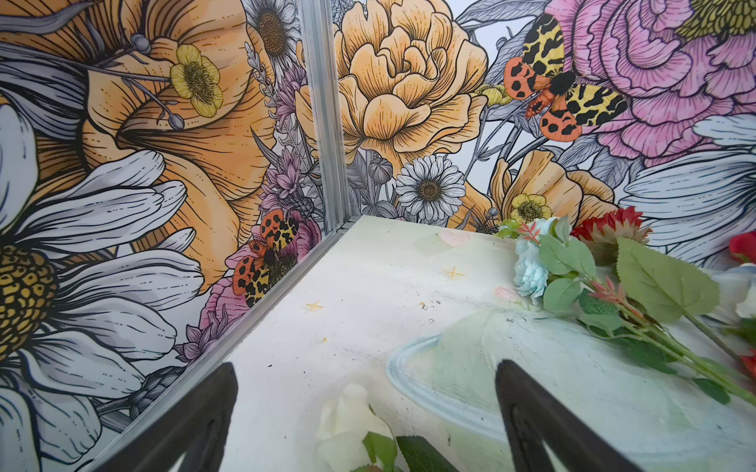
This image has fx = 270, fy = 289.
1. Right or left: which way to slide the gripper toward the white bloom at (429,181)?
right
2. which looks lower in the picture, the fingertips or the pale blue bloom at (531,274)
the fingertips
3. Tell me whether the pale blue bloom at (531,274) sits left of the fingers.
no
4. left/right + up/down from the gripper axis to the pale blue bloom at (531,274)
right by 7.2 inches; down by 3.5 inches
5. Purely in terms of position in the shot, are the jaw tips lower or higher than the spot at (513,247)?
lower
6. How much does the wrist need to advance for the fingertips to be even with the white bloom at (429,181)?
~15.3 inches
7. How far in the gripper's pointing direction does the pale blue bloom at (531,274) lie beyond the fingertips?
~7.1 inches
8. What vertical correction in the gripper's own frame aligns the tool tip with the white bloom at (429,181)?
down by 2.1 inches
